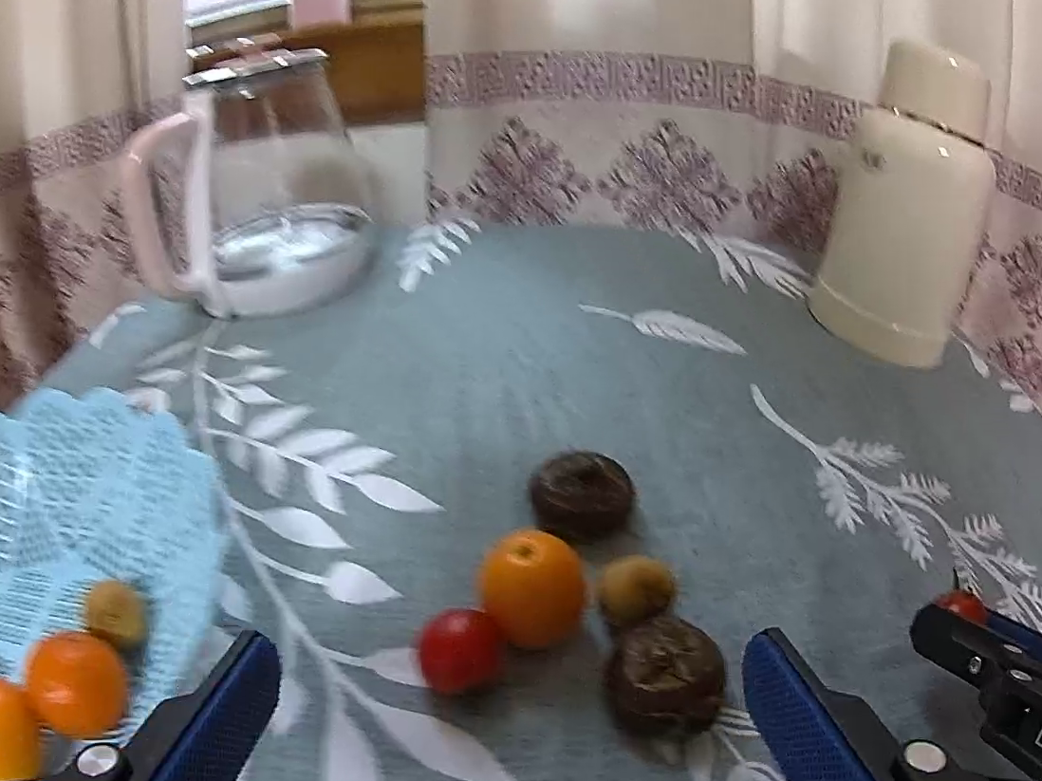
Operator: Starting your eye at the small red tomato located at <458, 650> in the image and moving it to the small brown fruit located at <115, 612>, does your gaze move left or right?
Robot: left
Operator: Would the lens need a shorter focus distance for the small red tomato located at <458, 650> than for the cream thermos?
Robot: yes
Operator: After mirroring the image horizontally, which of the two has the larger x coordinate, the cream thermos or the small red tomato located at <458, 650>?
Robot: the small red tomato
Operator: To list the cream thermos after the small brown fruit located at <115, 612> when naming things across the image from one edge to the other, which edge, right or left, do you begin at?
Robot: left
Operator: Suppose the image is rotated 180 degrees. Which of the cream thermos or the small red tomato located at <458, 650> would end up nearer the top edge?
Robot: the small red tomato
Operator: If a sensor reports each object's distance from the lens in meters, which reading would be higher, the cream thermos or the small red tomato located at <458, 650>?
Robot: the cream thermos
